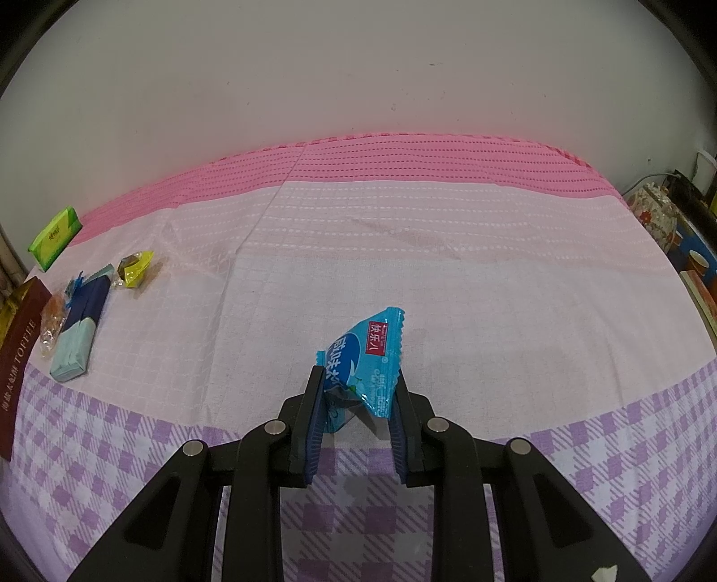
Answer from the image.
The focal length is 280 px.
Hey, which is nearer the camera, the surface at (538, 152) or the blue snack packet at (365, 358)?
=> the blue snack packet at (365, 358)
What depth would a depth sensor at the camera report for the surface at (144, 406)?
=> 11.9 cm
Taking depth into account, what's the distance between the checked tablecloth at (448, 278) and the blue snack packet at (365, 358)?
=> 9.7 cm
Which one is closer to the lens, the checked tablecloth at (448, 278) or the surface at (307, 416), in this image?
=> the surface at (307, 416)
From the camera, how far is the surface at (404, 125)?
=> 34.8 cm
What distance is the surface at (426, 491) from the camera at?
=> 9.2 cm
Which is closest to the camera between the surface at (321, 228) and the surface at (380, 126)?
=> the surface at (321, 228)
